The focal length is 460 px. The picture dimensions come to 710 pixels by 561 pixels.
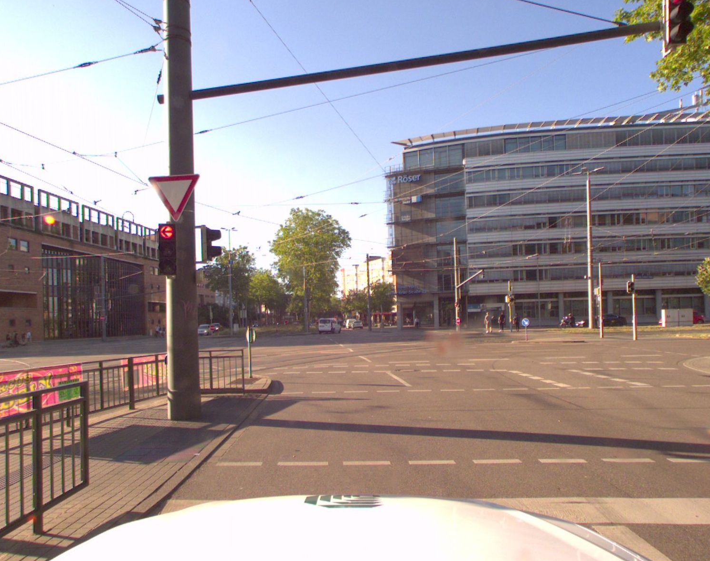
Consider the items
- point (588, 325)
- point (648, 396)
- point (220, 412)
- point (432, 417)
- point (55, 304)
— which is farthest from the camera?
point (55, 304)

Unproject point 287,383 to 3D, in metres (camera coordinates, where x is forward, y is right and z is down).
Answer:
(11.44, -1.71, 2.56)

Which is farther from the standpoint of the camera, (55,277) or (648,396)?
(55,277)

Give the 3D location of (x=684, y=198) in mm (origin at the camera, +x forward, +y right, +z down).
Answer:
(59797, 40454, -9715)

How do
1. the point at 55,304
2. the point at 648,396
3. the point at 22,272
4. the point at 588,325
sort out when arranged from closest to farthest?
the point at 648,396 → the point at 588,325 → the point at 22,272 → the point at 55,304

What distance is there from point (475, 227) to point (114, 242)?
5861cm

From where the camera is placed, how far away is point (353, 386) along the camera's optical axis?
35.5ft

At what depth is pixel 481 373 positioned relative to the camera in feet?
43.1

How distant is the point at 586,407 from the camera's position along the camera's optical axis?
26.3ft

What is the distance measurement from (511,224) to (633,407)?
55780mm

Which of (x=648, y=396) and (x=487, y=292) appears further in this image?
(x=487, y=292)

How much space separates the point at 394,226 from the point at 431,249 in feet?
19.6

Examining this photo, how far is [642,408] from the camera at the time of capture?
786 cm

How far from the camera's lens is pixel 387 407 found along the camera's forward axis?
8074 millimetres

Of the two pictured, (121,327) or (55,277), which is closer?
(55,277)

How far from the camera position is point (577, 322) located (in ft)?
163

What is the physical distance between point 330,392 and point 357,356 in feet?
32.9

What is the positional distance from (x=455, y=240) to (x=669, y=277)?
87.0 feet

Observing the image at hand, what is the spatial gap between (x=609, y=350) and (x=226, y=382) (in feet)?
54.6

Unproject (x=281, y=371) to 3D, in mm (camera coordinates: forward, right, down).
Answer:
(14562, -2371, 2890)

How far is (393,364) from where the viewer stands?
15.9 metres

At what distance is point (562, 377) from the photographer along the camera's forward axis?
12022 mm

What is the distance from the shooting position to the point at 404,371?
45.2 ft
